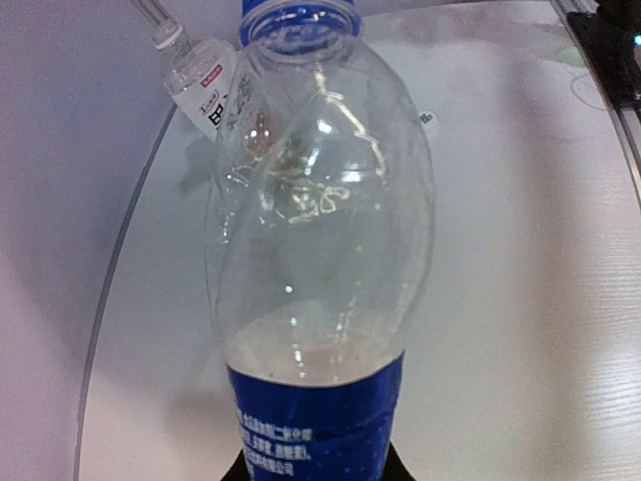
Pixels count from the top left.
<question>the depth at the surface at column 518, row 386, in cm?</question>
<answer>23.1 cm</answer>
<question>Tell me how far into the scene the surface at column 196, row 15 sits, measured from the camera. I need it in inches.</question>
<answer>23.2 in</answer>
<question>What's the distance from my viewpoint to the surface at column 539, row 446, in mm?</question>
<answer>202 mm</answer>
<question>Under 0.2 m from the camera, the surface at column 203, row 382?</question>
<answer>nope</answer>
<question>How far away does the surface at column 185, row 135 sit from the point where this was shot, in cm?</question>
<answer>55.0 cm</answer>
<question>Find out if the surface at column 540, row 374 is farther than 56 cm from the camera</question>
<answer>nope</answer>
